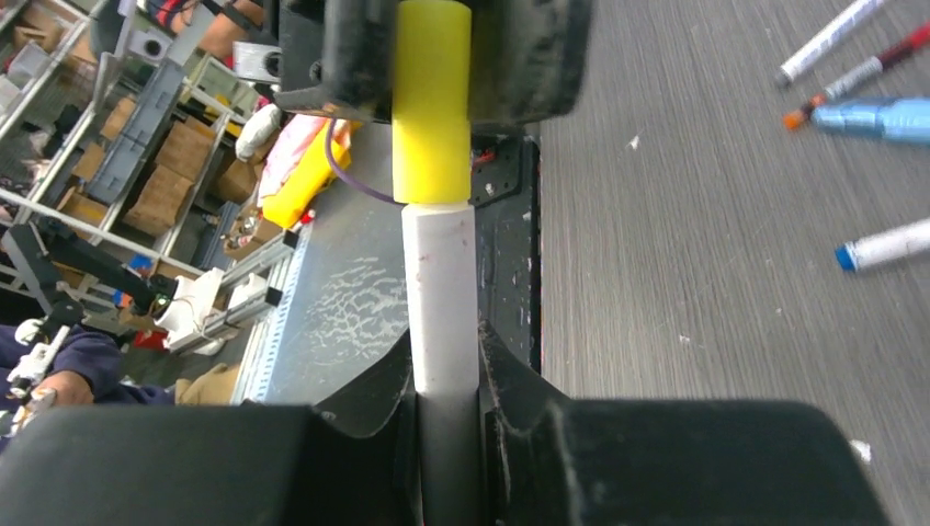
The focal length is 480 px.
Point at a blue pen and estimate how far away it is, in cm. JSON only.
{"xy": [893, 119], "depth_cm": 27.6}
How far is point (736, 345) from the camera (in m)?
0.295
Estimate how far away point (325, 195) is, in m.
0.859
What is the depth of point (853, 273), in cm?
26.8
